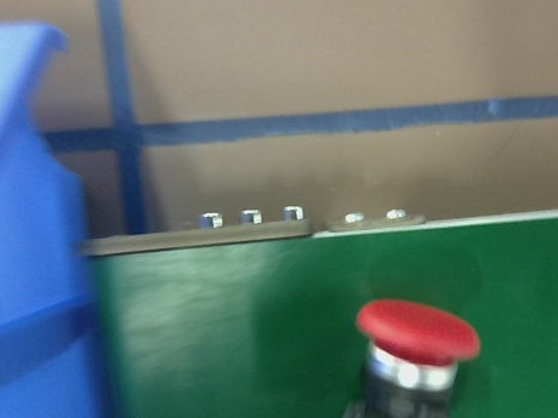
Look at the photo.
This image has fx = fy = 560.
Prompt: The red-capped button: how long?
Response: 1.8 inches.

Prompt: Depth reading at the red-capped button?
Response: 7.8 inches.

